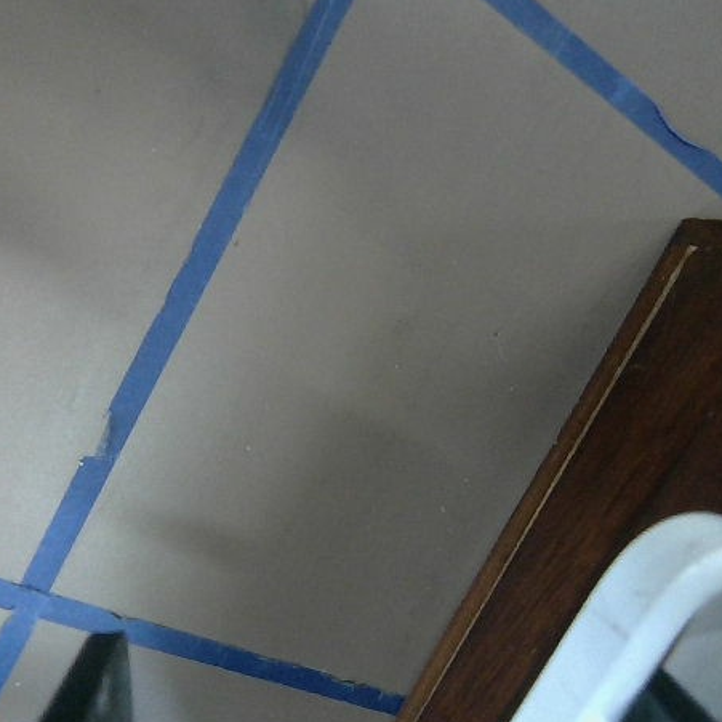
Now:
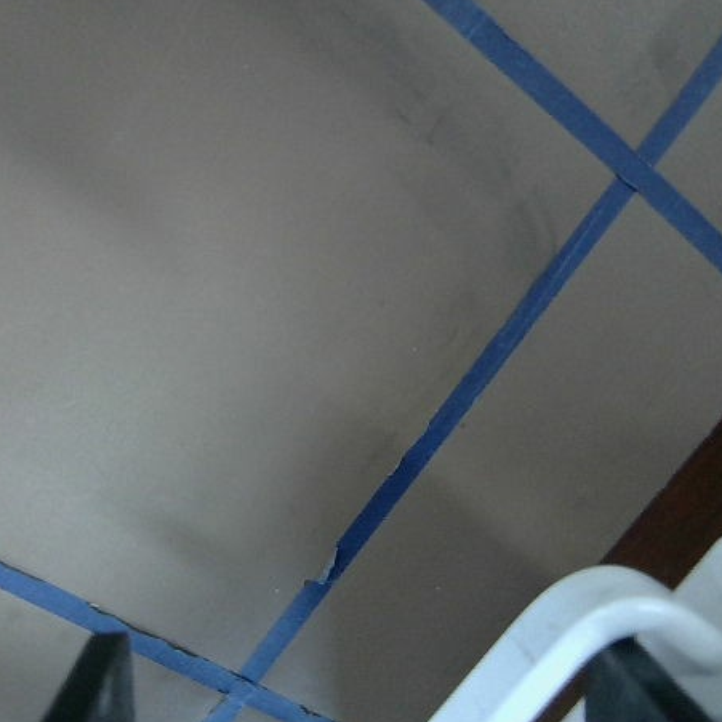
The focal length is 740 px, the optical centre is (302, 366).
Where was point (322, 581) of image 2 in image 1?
[101, 456]
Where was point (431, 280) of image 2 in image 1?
[159, 56]
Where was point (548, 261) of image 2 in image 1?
[304, 22]
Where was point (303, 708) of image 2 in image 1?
[112, 613]
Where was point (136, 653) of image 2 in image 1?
out of view
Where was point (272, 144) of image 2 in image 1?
out of view
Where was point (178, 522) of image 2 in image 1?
out of view
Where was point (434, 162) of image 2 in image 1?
out of view
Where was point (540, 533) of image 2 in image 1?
[360, 369]
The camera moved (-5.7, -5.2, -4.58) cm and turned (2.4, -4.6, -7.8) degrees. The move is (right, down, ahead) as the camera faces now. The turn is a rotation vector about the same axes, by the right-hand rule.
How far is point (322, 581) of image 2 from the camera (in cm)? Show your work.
Same point in image 1: (101, 456)
Lens distortion: small
With the camera's turn undone = (101, 456) rotated by (-2.4, 4.6, 7.8) degrees = (150, 462)
Parallax in x = 150 - 322 = -172 px
Pixels from centre = 150 - 302 = -152 px
Depth = (focal length × move right - pixels from centre × move ahead) / parallax = (740 × (-5.7) - (-152) × (-4.58)) / (-172) = (-4218 - 696.16) / (-172) = -4914.16 / (-172) = 28.6 cm
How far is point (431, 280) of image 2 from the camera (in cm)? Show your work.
Same point in image 1: (159, 56)
Lens distortion: small
With the camera's turn undone = (159, 56) rotated by (-2.4, 4.6, 7.8) degrees = (261, 83)
Parallax in y = 83 - 280 = -197 px
Pixels from centre = 83 - 366 = -283 px
Depth = (focal length × move down - pixels from centre × move ahead) / parallax = (740 × (-5.2) - (-283) × (-4.58)) / (-197) = (-3848 - 1296.14) / (-197) = -5144.14 / (-197) = 26.1 cm
